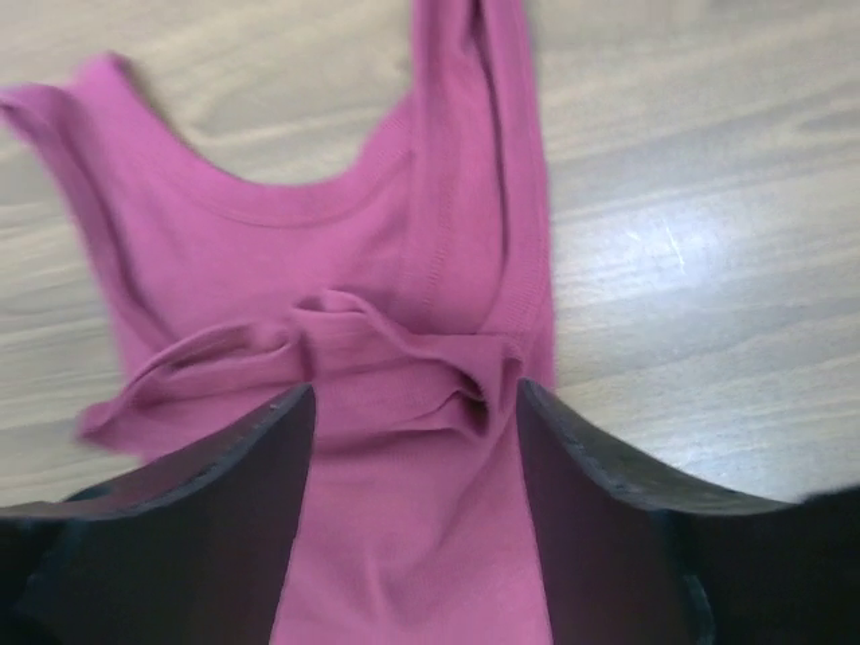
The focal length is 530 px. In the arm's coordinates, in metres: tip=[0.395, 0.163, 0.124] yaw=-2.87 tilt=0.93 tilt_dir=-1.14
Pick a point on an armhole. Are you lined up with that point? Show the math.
Armhole: at (34, 110)
Where the gripper would land if lowered vertically: (462, 377)
Offset right in the picture ~ -0.218 m
Offset up in the picture ~ 0.138 m
Picture right, in the arm's axes = (cos(yaw), sin(yaw)) = (cos(-2.87), sin(-2.87)) = (-0.963, -0.268)
Picture up, in the arm's axes = (-sin(yaw), cos(yaw)) = (0.268, -0.963)
Move = offset right * picture right + offset up * picture up = -0.218 * (-0.963, -0.268) + 0.138 * (0.268, -0.963) = (0.247, -0.074) m
Goal = tip + move = (0.395, 0.163) + (0.247, -0.074) = (0.642, 0.089) m
Length of the move = sqrt(0.247**2 + (-0.074)**2) = 0.258 m
Lined up (within 0.02 m)? 0.258 >= 0.02, so no
